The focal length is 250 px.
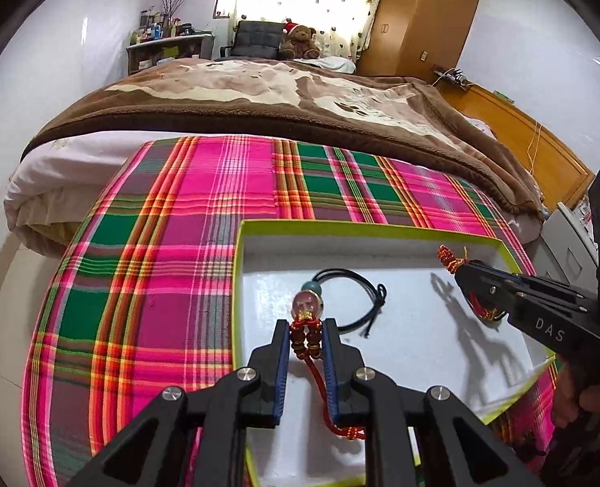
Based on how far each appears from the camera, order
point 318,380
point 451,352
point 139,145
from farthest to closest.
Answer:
point 139,145, point 451,352, point 318,380

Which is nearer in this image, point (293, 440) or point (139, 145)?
point (293, 440)

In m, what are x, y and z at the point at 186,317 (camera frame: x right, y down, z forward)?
(-0.069, 0.044, 0.133)

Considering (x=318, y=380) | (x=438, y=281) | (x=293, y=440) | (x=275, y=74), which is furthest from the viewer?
(x=275, y=74)

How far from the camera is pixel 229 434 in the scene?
0.146 feet

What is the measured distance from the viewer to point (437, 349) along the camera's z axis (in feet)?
0.478

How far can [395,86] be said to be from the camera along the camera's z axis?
4.487ft

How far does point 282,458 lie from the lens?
8.8 centimetres

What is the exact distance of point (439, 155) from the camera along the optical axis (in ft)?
1.555

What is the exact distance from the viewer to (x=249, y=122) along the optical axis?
40.0 cm

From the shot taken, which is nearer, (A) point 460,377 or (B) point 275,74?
(A) point 460,377

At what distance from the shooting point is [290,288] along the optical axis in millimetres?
160

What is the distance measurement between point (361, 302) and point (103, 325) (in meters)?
0.175

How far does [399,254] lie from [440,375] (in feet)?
0.340

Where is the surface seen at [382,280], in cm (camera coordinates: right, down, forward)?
(6.3, 2.8, 17.9)

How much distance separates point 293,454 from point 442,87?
224.1 centimetres

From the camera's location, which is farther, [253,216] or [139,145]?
[139,145]

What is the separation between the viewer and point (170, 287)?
144 millimetres

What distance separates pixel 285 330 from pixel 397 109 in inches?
49.90

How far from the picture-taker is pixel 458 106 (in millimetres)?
1328

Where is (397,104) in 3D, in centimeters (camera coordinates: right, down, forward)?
(52.0, -76.5, 111.2)

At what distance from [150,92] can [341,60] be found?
2.027 metres

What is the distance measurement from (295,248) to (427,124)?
1.154 m
